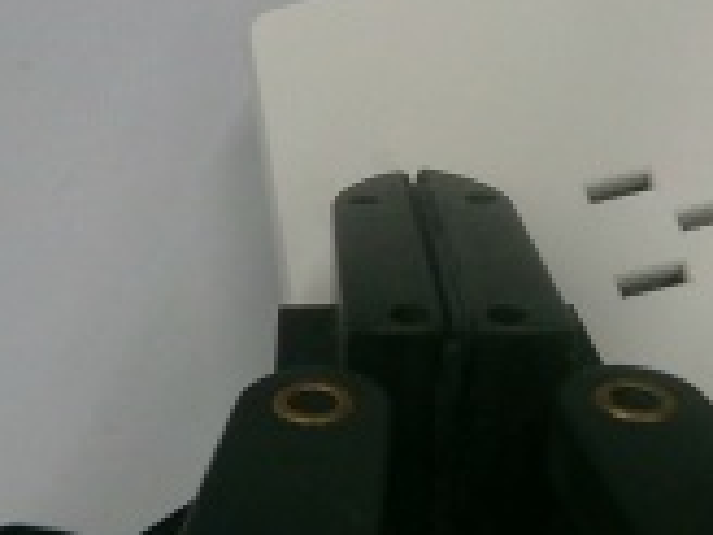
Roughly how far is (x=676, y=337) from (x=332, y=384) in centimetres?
4.9

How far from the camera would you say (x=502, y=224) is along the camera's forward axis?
10.0 centimetres

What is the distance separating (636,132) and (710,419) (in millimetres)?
55

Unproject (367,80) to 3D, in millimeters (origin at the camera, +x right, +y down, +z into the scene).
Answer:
(1, -26, 133)

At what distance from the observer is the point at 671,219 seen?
0.377ft

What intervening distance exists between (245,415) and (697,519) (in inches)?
1.35

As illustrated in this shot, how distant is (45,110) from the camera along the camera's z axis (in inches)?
6.84

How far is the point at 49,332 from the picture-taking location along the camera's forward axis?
15.3 centimetres

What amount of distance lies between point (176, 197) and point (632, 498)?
110 mm

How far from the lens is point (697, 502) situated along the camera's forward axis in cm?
6.4

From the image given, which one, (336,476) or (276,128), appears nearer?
(336,476)

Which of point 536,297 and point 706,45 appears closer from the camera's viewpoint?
point 536,297

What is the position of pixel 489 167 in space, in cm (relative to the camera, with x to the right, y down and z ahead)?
(1.7, -1.3, 12.3)

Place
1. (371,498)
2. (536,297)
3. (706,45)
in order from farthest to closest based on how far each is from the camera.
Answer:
(706,45), (536,297), (371,498)

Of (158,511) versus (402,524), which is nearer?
(402,524)

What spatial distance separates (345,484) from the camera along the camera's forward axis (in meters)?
0.067

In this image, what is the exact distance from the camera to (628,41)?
127 millimetres

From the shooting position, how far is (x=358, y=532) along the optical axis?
0.204 ft

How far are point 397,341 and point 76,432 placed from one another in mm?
79

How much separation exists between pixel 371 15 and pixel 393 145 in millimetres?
23

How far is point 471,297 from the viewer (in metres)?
0.086

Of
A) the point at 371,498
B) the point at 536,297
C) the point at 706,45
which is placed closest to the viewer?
the point at 371,498

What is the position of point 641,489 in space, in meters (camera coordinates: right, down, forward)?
(0.020, 0.016, 0.066)
